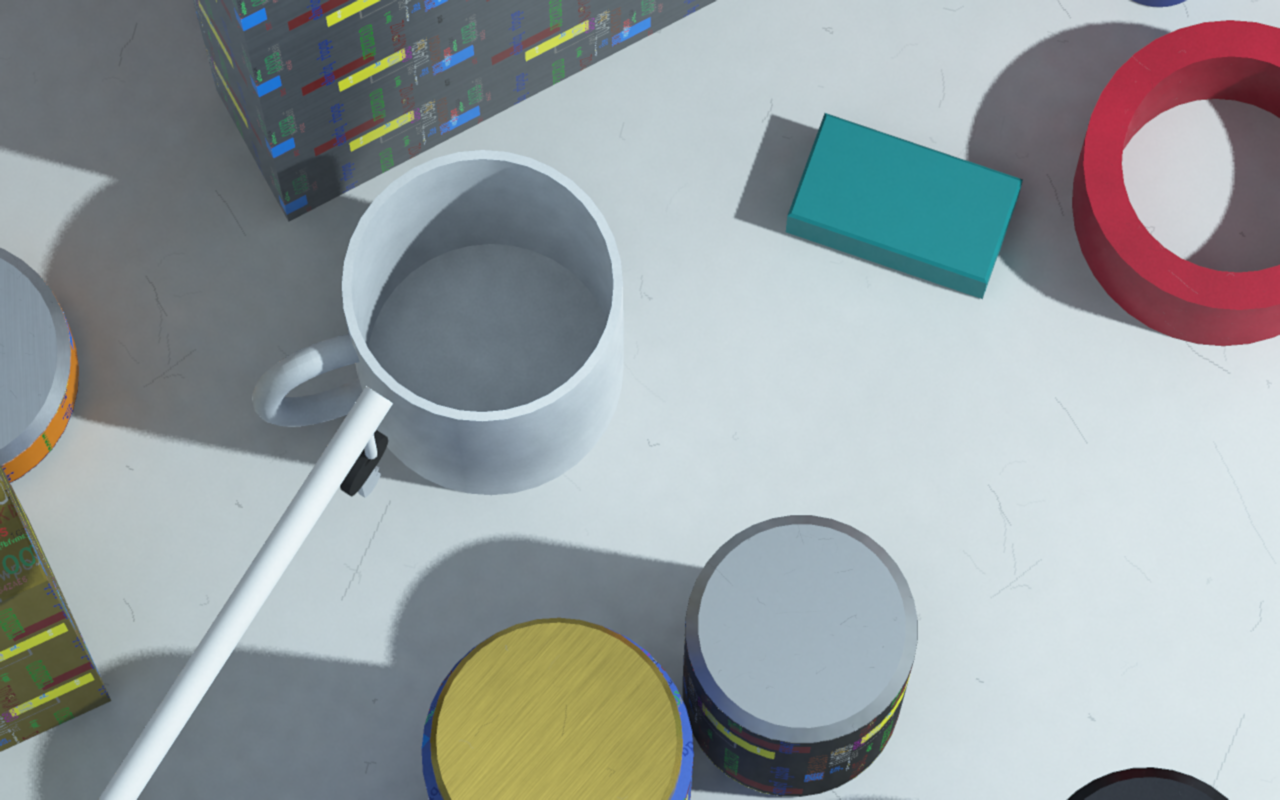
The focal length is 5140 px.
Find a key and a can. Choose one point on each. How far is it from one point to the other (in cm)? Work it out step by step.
Key: pixel (365, 470), depth ≈ 152.4 cm
Can: pixel (797, 654), depth ≈ 162.6 cm
Offset in the image plane ≈ 14.4 cm
Depth offset = 162.6 − 152.4 = 10.2 cm
Total distance = √(offset in the image plane² + depth offset²) = √(14.4² + 10.2²) = 17.6 cm
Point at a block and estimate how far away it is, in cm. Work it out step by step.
Location: (903, 205)
Edges: (803, 171), (1003, 239)
Apparent size = √((1003 − 803)² + (239 − 171)²) = 211 px
Real size ≈ 7.2 cm
Distance from the camera = focal length × real size ÷ apparent size = 5140 × 7.2 ÷ 211 = 175.4 cm
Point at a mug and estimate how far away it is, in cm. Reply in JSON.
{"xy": [474, 325], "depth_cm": 176.2}
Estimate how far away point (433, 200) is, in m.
1.70
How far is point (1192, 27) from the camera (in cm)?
174.3
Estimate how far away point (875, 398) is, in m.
1.76
